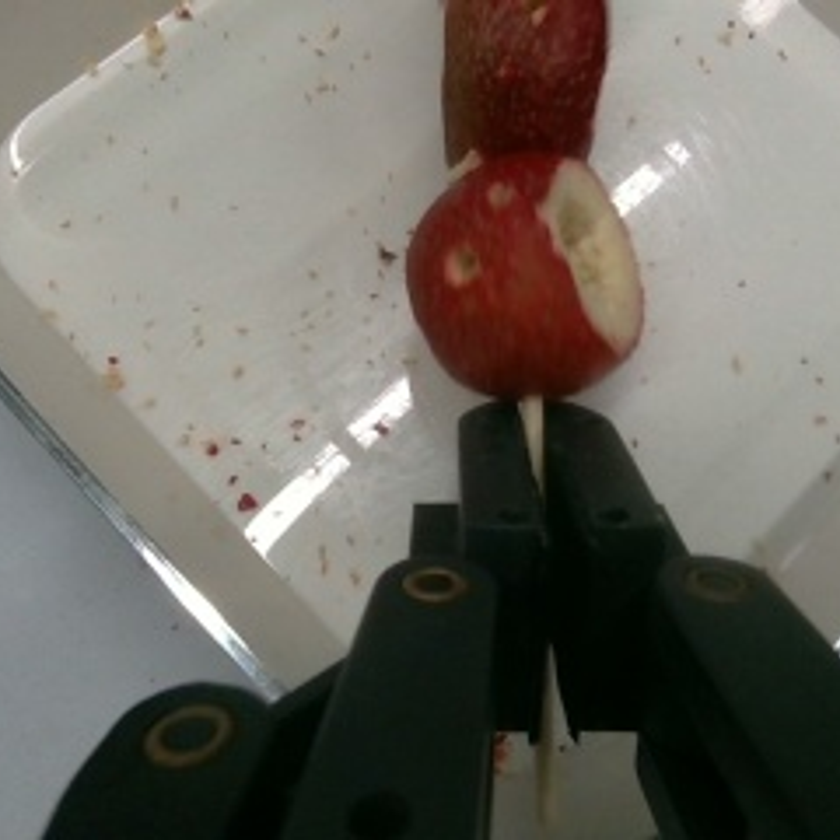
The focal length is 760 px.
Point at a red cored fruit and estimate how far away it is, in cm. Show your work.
Location: (523, 267)
Opposite edges: (470, 173), (578, 389)
Apparent size = sqrt((578 - 470)^2 + (389 - 173)^2) = 241 px
Real size: about 2.8 cm
Depth = focal length * real size / apparent size = 760 * 2.8 / 241 = 8.8 cm
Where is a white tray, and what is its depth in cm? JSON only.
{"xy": [145, 194], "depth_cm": 12.1}
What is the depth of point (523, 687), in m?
0.077
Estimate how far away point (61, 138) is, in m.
0.123
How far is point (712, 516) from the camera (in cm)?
11.4
